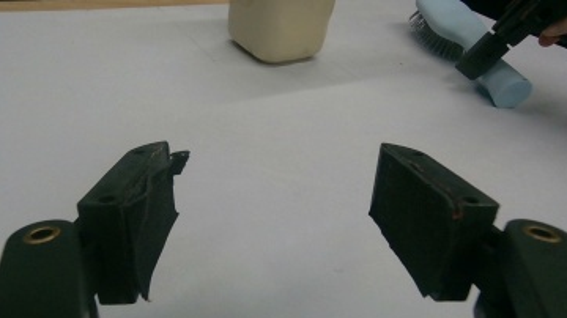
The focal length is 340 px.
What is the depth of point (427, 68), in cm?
38.2
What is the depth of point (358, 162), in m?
0.237
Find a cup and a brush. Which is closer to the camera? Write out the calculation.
Cup: at (281, 25), depth ≈ 30.0 cm
Brush: at (452, 19), depth ≈ 39.8 cm
Compare the depths: 30.0 < 39.8
Closer to the camera: cup
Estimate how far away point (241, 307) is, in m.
0.149
